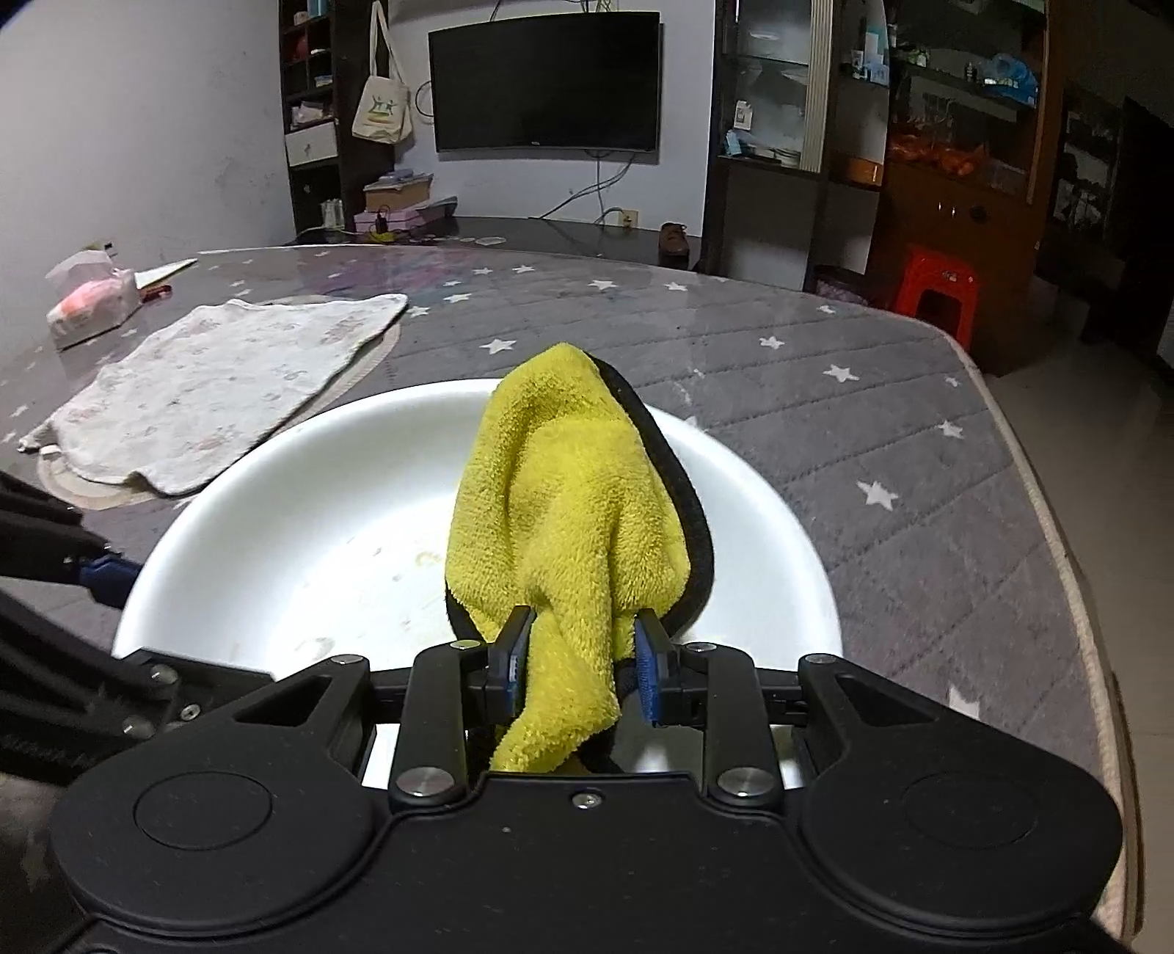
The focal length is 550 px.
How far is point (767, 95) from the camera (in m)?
1.45
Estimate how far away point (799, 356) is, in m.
0.36
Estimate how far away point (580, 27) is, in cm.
161.7
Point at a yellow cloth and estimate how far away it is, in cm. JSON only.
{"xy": [564, 521], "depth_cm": 13.9}
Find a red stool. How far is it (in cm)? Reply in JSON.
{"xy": [931, 269], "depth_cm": 149.7}
